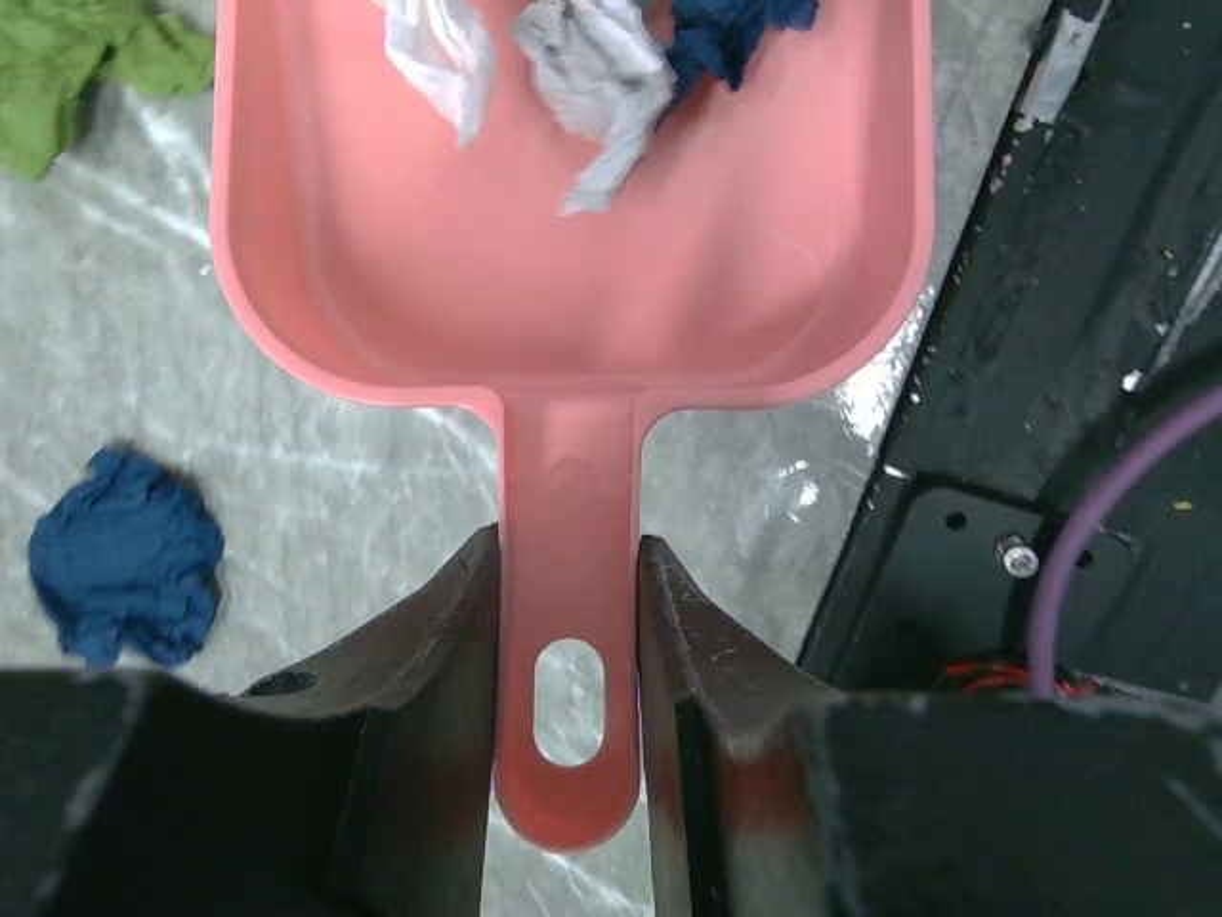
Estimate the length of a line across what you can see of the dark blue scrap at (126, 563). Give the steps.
True size ≈ 8.3 cm
Edges: (126, 451), (126, 644)
Apparent size = 644 − 451 = 193 px
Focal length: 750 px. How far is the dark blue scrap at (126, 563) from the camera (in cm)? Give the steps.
Depth = focal length × true size ÷ apparent size = 750 × 8.3 ÷ 193 = 32.3 cm
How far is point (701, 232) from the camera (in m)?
0.164
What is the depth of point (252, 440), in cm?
28.7
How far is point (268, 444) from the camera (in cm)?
28.6
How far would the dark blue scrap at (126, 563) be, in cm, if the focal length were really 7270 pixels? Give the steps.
Depth = focal length × true size ÷ apparent size = 7270 × 8.3 ÷ 193 = 312.6 cm
